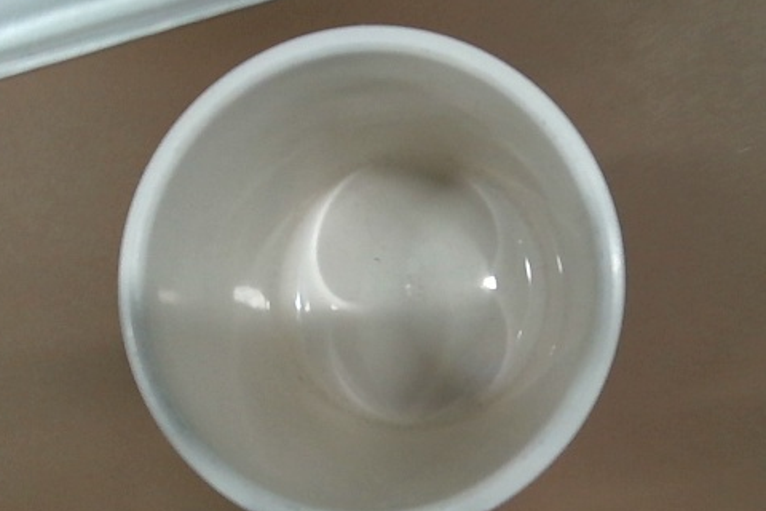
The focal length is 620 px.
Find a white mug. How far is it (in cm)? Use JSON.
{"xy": [374, 261], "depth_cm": 20.2}
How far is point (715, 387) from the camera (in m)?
0.256
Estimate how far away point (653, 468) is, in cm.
26.3
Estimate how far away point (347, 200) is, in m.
0.197
